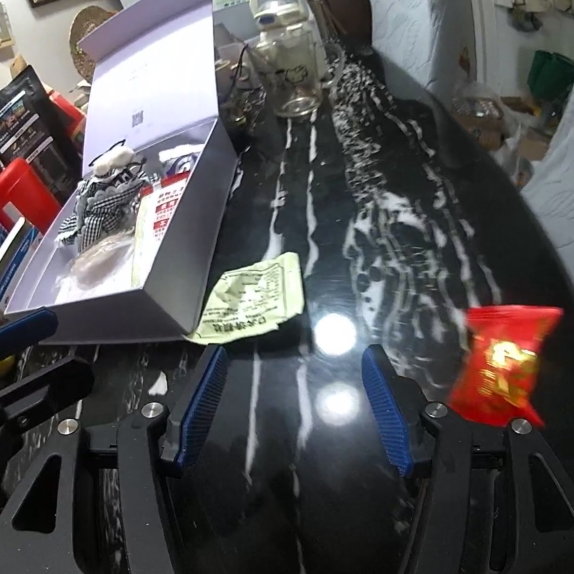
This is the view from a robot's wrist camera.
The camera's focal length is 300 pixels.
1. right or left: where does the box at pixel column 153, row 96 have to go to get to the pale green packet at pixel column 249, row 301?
right
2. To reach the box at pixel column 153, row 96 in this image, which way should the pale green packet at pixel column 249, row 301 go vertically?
up
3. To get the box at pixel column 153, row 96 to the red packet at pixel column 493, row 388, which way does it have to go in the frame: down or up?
down
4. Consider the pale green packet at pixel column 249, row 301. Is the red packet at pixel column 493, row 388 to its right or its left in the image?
right
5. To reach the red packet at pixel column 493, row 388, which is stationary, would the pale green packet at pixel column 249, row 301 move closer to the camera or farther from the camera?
closer
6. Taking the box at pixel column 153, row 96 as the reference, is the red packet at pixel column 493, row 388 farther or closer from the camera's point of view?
closer
